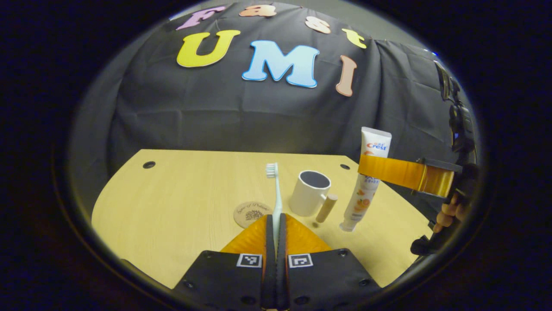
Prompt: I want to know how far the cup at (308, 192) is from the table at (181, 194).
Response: The distance of the cup at (308, 192) from the table at (181, 194) is about 0.34 m.

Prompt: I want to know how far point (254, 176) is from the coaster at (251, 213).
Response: The distance of point (254, 176) from the coaster at (251, 213) is about 0.19 m.

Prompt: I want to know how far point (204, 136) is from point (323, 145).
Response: The distance of point (204, 136) from point (323, 145) is about 0.76 m.

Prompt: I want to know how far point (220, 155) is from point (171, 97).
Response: The distance of point (220, 155) from point (171, 97) is about 0.52 m.

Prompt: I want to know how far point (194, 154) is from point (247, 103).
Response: The distance of point (194, 154) from point (247, 103) is about 0.41 m.

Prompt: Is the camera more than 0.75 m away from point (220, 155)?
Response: no

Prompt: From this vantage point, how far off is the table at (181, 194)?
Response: From the viewpoint of this photo, the table at (181, 194) is 0.30 m away.

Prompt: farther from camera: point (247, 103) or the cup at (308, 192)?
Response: Comparing the cup at (308, 192) and point (247, 103), the more distant object is point (247, 103).

